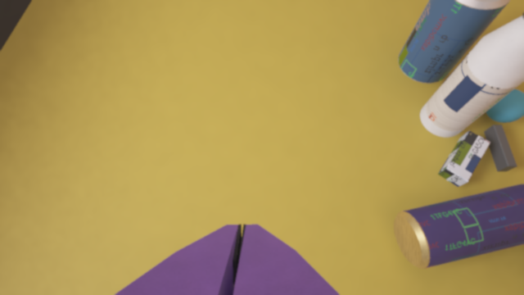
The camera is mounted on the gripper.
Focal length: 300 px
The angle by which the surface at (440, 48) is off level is 90 degrees.
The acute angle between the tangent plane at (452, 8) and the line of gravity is 0 degrees.
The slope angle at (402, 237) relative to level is 90 degrees.
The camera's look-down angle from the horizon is 65 degrees.
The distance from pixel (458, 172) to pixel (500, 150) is 63 millimeters.
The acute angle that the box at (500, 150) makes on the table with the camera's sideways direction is 89 degrees.
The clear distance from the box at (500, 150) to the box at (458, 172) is 11 millimeters.
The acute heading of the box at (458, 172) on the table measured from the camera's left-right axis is 50 degrees.
